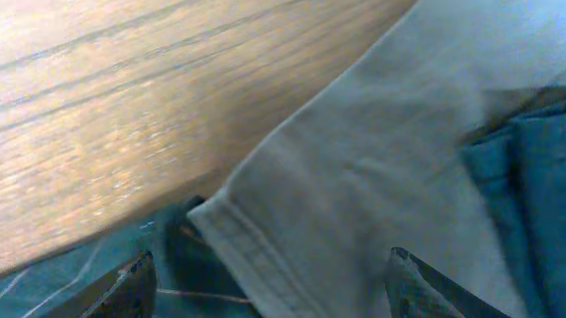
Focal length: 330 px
Prompt: How far off is point <263, 160> from whoever took this picture?
A: 7.1 centimeters
B: 11.2 centimeters
Response: B

Prompt: From the camera's point of view, is point <372, 173> more than 20 centimeters away?
A: Yes
B: No
Response: B

Prompt: camera to point <327, 244> distance pls
A: 7.3 centimeters
B: 4.8 centimeters
C: 11.0 centimeters
Response: C

Prompt: Hey, which is nearer the camera, point <527, 33> or point <86, 298>?
A: point <86, 298>
B: point <527, 33>
Response: A

Prompt: What's the distance from my viewpoint to point <489, 110>?
A: 7.4 centimeters
B: 4.8 centimeters
C: 11.3 centimeters
Response: C

Prompt: Give an estimate of the distance between point <451, 169> and point <489, 110>.
A: 5.2 centimeters
B: 2.4 centimeters
C: 23.9 centimeters
D: 11.1 centimeters
Response: B

Prompt: What's the 3D distance point <372, 173> to point <327, 244>, in cm?
Response: 2.9 centimeters

Prompt: How far is point <451, 169> from where the picture was taken?
A: 7.6 centimeters
B: 16.9 centimeters
C: 11.3 centimeters
D: 25.3 centimeters
Response: C

